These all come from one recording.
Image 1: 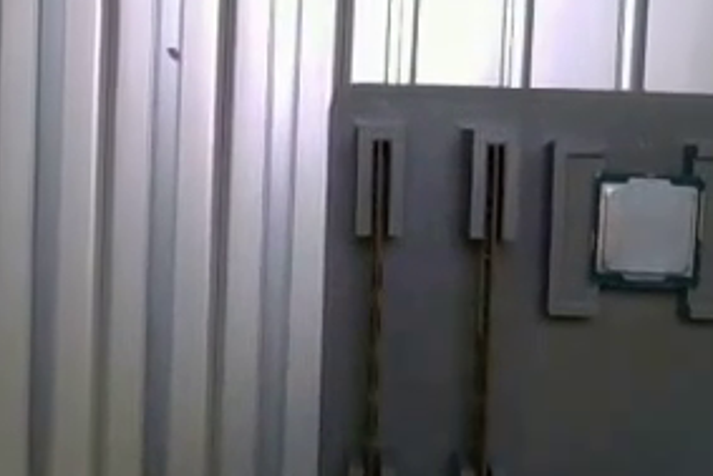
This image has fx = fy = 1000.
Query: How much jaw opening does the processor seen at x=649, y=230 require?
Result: 1.3 in
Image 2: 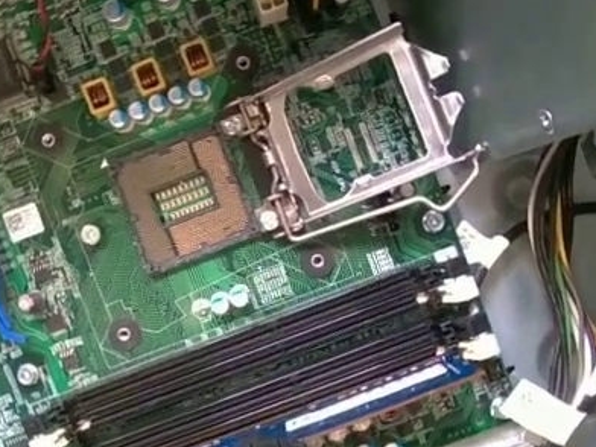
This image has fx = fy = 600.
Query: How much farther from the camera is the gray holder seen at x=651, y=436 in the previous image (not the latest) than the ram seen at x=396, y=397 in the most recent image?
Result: 5.9 in
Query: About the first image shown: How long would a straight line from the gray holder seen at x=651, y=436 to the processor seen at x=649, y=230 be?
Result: 2.8 in
